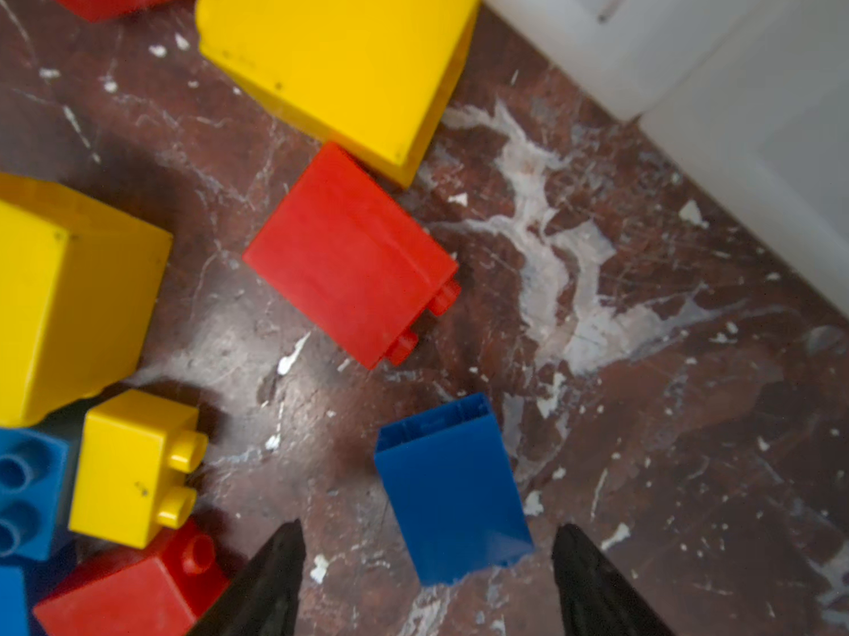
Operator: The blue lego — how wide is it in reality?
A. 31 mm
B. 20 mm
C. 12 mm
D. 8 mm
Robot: A.
